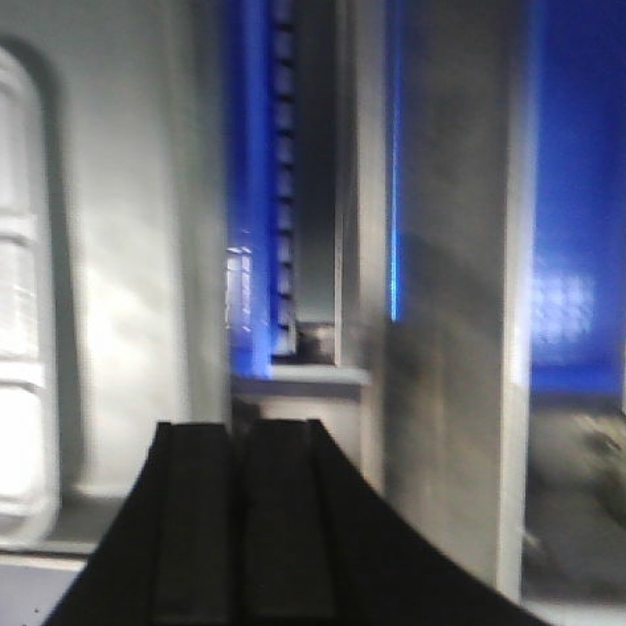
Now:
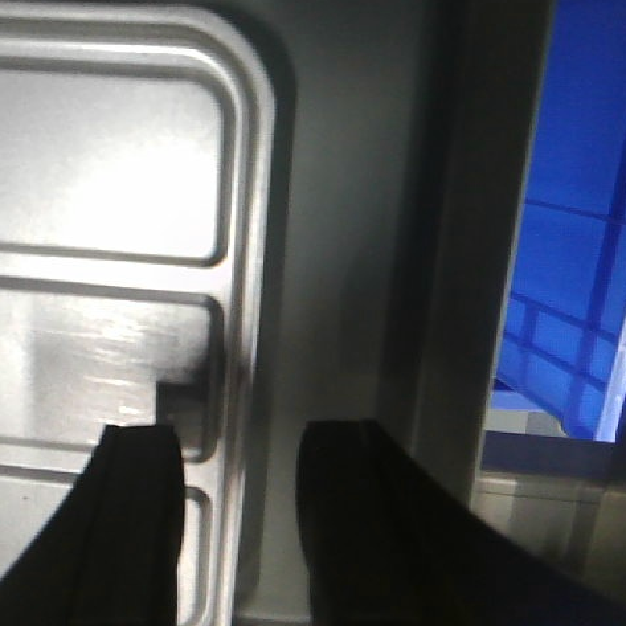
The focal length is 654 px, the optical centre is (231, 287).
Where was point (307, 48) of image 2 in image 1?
[68, 64]
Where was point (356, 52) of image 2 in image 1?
[99, 65]
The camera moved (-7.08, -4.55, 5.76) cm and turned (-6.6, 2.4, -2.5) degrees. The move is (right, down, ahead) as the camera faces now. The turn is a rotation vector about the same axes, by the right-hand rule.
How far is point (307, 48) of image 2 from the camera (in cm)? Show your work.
Same point in image 1: (68, 64)
Lens distortion: small
Corrected for the turn = (68, 64) rotated by (6.6, -2.4, 2.5) degrees = (42, -35)
Shift in x = 42 − 307 = -265 px
Pixels from centre = 42 − 231 = -189 px
Depth = (focal length × move right − pixels from centre × move ahead) / shift = (654 × (-7.08) − (-189) × 5.76) / (-265) = (-4630.32 − (-1088.64)) / (-265) = -3541.68 / (-265) = 13.4 cm
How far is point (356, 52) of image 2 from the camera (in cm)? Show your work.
Same point in image 1: (99, 65)
Lens distortion: small
Corrected for the turn = (99, 65) rotated by (6.6, -2.4, 2.5) degrees = (75, -32)
Shift in x = 75 − 356 = -281 px
Pixels from centre = 75 − 231 = -156 px
Depth = (focal length × move right − pixels from centre × move ahead) / shift = (654 × (-7.08) − (-156) × 5.76) / (-281) = (-4630.32 − (-898.56)) / (-281) = -3731.76 / (-281) = 13.3 cm
